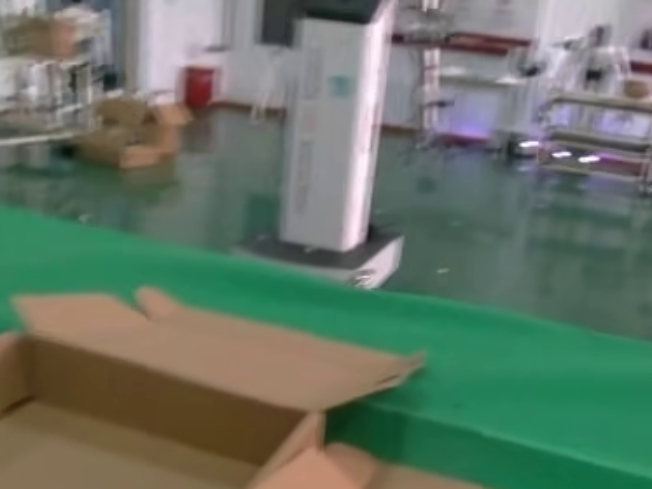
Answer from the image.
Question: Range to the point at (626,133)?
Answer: 227 in

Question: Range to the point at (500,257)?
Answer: 143 in

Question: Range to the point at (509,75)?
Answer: 242 in

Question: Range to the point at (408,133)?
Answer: 234 in

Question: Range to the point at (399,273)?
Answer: 128 in

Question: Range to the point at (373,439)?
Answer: 19 in

